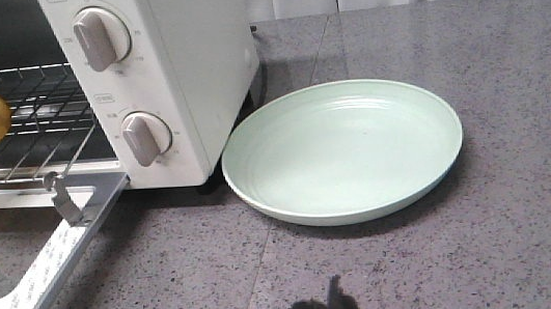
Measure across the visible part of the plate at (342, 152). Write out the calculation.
Real size: about 19.0 cm
Edge pixels: (223, 169), (462, 136)
Apparent size = sqrt((462 - 223)^2 + (169 - 136)^2) = 241 px
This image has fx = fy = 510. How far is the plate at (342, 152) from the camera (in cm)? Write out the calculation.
Depth = focal length * real size / apparent size = 510 * 19.0 / 241 = 40.2 cm
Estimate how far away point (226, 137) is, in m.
0.44
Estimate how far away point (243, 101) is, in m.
0.49
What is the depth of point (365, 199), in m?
0.39
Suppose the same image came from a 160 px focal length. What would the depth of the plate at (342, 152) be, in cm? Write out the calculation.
Depth = focal length * real size / apparent size = 160 * 19.0 / 241 = 12.6 cm
